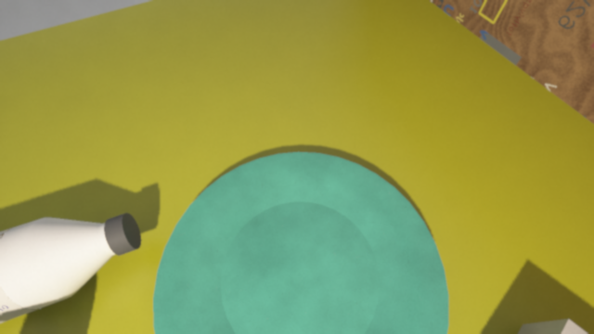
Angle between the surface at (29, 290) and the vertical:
32°
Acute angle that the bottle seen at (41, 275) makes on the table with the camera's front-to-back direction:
71°
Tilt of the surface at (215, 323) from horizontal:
20°
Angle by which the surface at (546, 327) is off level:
90°
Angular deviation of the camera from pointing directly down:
32°
